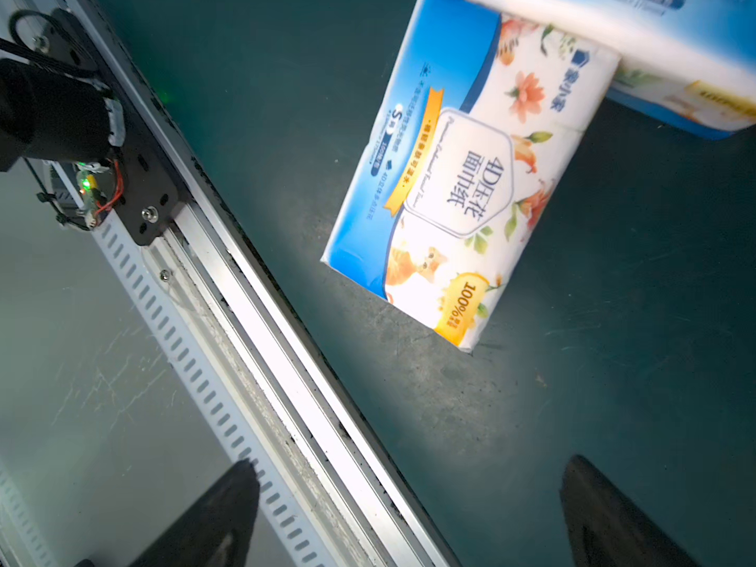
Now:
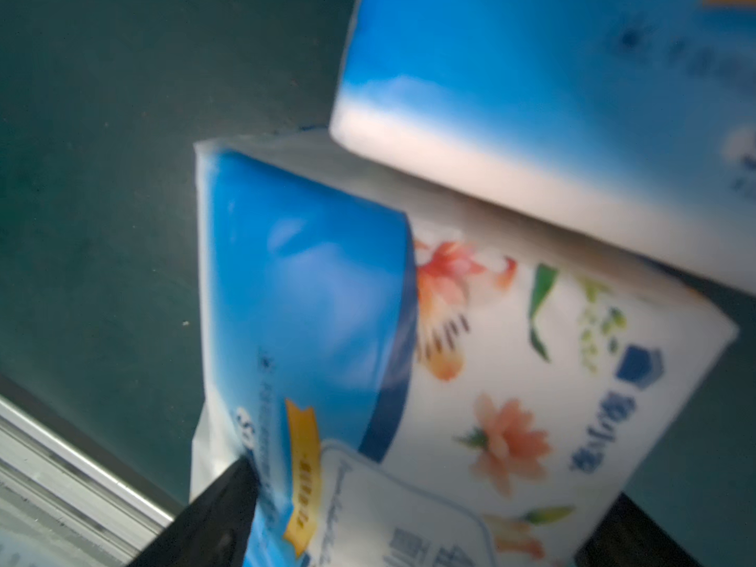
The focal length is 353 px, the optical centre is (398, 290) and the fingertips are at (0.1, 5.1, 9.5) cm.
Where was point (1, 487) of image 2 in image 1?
[185, 272]
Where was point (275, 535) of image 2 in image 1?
[382, 202]
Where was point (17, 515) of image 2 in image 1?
[187, 292]
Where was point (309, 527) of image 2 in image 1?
[413, 178]
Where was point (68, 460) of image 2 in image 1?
[232, 258]
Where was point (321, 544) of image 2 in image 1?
[420, 185]
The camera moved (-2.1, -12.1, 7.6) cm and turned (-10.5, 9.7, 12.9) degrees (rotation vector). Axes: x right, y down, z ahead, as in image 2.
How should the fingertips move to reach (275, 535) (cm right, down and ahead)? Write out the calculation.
In image 1: (382, 202)
Lens distortion: small
Without the rotation = (382, 202) rotated by (10.5, -9.7, -12.9) degrees = (289, 140)
Parallax in y = 140 - 535 = -395 px
Pixels from centre = 140 - 290 = -150 px
Depth = (focal length * move down - pixels from centre * move ahead) / parallax = (353 * (-12.1) - (-150) * 7.6) / (-395) = (-4271.3 - (-1140)) / (-395) = -3131.3 / (-395) = 7.9 cm
Right of the camera ≈ -2.8 cm
Down from the camera ≈ 5.1 cm
From the fingertips = (right, down, depth) - fingertips = (-2.8, 5.1, 7.9) - (0.1, 5.1, 9.5) = (-2.9, 0.0, -1.6) cm
Between the fingers? maybe
